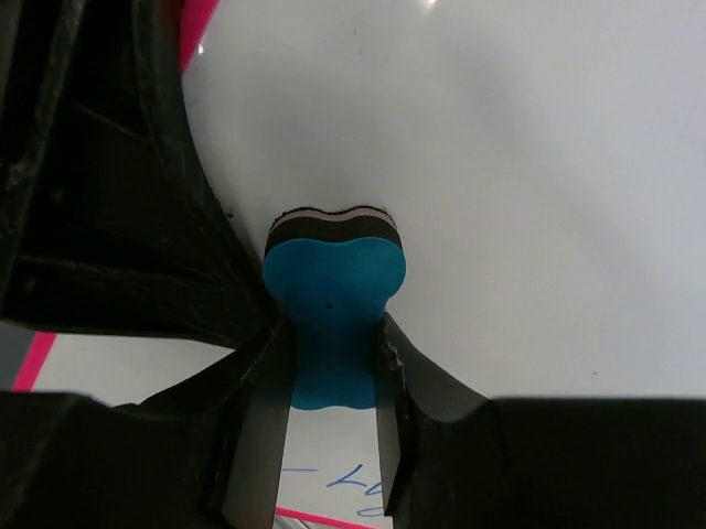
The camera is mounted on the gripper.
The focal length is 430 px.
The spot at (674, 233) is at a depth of 0.136 metres.
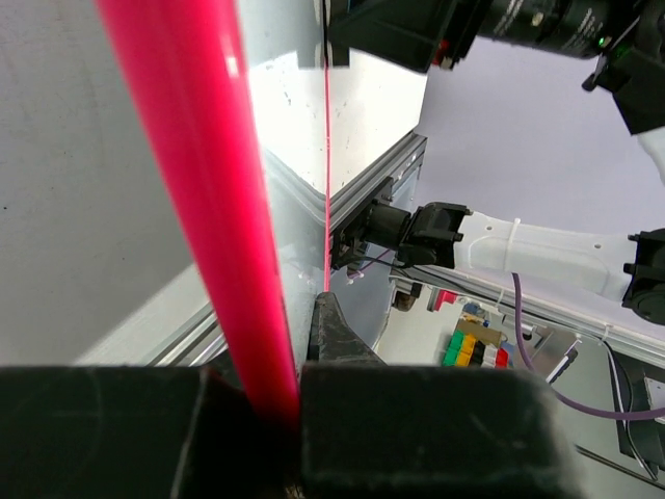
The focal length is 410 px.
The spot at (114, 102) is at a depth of 0.197 metres.
